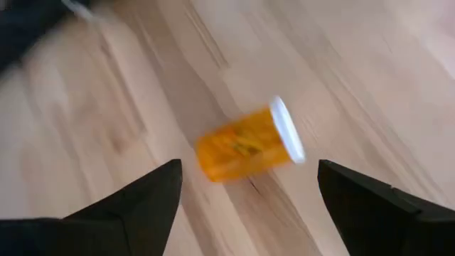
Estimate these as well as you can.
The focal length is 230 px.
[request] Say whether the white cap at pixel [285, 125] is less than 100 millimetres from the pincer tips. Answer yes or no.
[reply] yes
